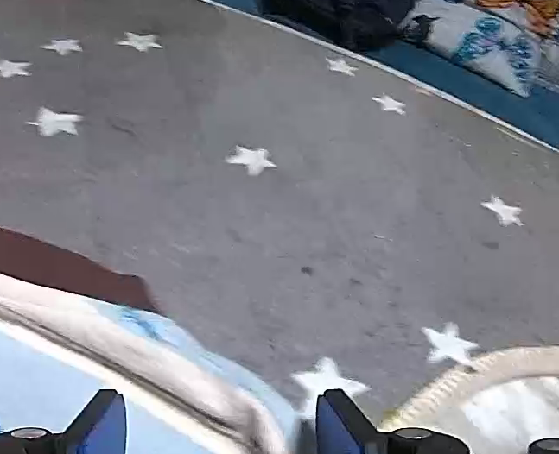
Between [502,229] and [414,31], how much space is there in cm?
123.9

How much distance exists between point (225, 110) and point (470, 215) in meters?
0.14

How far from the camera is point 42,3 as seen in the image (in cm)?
43.0

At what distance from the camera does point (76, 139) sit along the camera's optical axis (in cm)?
30.2

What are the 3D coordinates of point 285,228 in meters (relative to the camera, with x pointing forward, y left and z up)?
(0.282, -0.003, -0.001)

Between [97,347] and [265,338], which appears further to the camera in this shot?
[265,338]

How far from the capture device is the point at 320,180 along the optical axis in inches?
12.58

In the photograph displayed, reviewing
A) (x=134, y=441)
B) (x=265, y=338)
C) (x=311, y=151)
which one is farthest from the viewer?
(x=311, y=151)

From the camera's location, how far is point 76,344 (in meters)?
0.19

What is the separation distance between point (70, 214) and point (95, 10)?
239 mm

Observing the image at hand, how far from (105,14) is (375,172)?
9.17 inches

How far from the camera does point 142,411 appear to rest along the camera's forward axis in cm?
18.2

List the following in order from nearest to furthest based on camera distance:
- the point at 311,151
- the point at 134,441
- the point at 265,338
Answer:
the point at 134,441 < the point at 265,338 < the point at 311,151

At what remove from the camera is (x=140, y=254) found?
249mm

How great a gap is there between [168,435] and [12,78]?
24.6 centimetres

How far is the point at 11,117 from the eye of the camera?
306mm

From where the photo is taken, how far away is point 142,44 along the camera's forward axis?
1.320ft

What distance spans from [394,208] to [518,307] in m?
0.08

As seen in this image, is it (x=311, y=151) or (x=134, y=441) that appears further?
(x=311, y=151)

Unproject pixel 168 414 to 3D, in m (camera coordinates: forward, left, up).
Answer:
(0.184, 0.033, -0.056)

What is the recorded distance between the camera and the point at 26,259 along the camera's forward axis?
0.737 ft

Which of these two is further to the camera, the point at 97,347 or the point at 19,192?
the point at 19,192

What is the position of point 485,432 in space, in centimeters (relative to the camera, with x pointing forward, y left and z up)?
(21.7, -7.5, -7.3)
